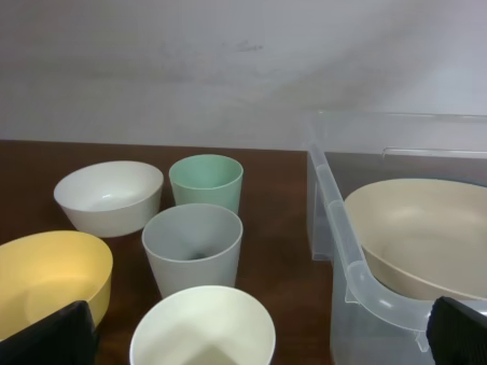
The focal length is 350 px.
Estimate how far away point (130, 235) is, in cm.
40.1
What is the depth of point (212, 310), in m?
0.226
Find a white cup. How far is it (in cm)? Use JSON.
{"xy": [204, 335], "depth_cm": 23.2}
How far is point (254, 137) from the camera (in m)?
0.628
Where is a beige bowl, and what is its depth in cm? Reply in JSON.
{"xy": [462, 241], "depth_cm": 36.3}
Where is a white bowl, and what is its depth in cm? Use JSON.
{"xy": [108, 194], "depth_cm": 45.2}
